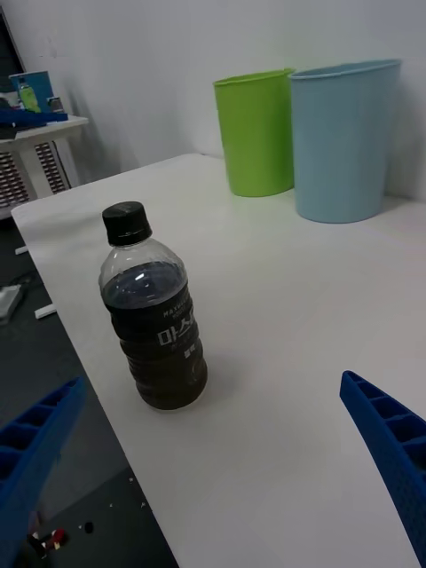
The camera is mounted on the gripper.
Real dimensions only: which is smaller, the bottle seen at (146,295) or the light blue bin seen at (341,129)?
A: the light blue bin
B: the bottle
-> B
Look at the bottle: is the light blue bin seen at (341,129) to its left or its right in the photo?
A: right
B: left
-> A
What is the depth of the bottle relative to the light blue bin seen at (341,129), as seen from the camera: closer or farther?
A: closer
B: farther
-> A
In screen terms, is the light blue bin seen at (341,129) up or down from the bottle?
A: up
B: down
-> A
